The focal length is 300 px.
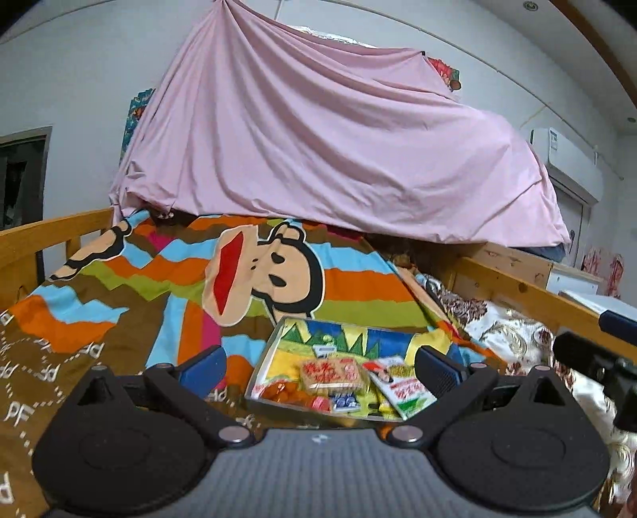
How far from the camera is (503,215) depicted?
0.805m

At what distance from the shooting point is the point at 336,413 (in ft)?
1.189

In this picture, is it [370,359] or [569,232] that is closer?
[370,359]

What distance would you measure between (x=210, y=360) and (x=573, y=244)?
2.371 metres

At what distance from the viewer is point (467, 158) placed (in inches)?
31.10

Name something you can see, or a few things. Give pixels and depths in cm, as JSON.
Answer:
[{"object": "striped cartoon-monkey blanket", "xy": [279, 275], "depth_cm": 69.1}, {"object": "shallow colourful-printed tray", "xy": [279, 343], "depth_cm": 55.8}]

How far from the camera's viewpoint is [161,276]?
55.8 cm

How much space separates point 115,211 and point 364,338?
777mm

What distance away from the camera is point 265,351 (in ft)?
1.589

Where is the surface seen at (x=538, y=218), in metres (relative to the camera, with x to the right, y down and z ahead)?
(0.721, -0.193, 0.776)

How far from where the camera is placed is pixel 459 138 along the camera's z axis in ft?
2.590

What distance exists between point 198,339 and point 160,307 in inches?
3.45

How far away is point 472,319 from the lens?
661 mm

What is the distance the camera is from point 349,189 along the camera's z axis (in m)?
0.852

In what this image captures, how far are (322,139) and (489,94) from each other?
1109 millimetres

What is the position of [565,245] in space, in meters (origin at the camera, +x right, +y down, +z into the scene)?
(0.871, -0.112, 0.784)

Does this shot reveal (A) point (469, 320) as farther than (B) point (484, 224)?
No
